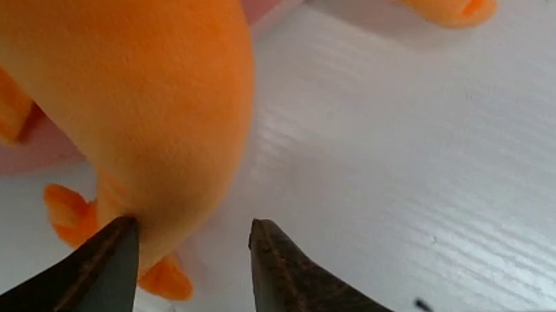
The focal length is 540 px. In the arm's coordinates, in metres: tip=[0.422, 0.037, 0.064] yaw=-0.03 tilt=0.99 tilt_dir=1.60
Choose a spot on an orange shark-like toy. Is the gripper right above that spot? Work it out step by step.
Orange shark-like toy: pixel (101, 14)
Going straight down, the gripper lands at: (196, 229)
Error right in the image ≈ -0.014 m
Error up in the image ≈ 0.047 m
Image right, in the arm's axes = (cos(yaw), sin(yaw)) = (cos(-0.03), sin(-0.03)) = (1.000, -0.030)
Image up, in the arm's axes = (-sin(yaw), cos(yaw)) = (0.030, 1.000)
Move = error right × image right + error up × image up = -0.014 × (1.000, -0.030) + 0.047 × (0.030, 1.000) = (-0.013, 0.047) m
New position = tip + move = (0.422, 0.037) + (-0.013, 0.047) = (0.409, 0.084) m
Length of the move = √((-0.013)² + 0.047²) = 0.049 m
Lined up (within 0.02 m)? 0.049 ≥ 0.02, so no
